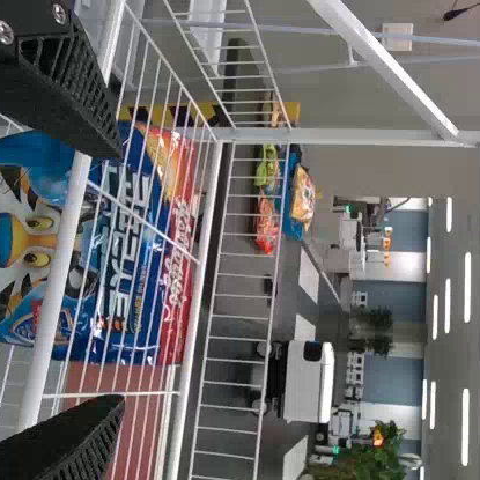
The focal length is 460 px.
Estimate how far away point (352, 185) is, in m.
2.177
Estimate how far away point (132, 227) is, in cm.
48.6
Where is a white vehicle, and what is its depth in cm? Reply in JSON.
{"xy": [302, 364], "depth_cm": 405.0}
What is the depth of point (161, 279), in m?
0.518
